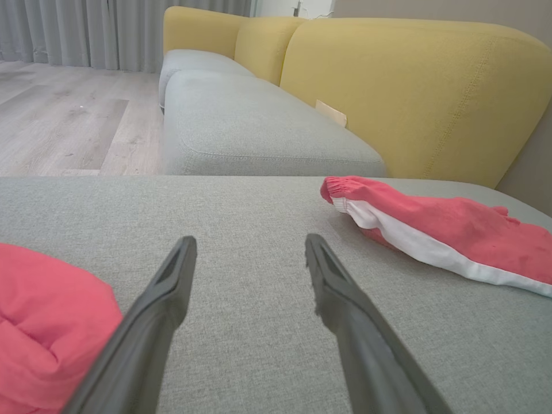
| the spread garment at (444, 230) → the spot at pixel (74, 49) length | 3.84 m |
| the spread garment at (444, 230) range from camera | 0.28 m |
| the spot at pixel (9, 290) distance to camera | 0.16 m |
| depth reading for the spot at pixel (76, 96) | 1.90 m |
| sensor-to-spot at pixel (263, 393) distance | 0.16 m |
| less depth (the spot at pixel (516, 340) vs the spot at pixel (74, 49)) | The spot at pixel (516, 340) |
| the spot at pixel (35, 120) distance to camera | 1.41 m |
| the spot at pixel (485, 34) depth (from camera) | 0.64 m |
